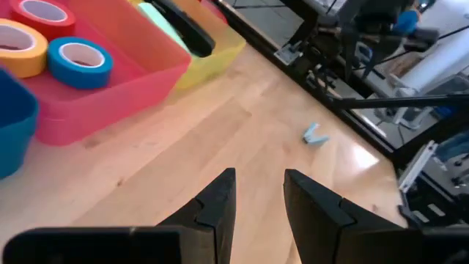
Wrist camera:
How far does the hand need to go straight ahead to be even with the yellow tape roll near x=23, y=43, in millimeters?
Around 168 mm forward.
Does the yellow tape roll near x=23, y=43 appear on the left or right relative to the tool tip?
Left, I think.
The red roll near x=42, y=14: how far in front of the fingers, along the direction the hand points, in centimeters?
That'd be 22.0 cm.
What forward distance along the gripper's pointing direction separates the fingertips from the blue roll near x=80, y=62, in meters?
About 0.194 m.
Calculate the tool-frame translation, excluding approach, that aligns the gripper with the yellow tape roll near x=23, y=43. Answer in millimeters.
Move the gripper 234 mm to the left and 61 mm up.
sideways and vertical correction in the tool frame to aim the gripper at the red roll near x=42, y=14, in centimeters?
In the gripper's frame, pointing the fingers straight at the red roll near x=42, y=14 calls for a shift of 24.5 cm to the left and 9.5 cm up.
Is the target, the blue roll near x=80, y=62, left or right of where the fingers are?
From what I can see, left.
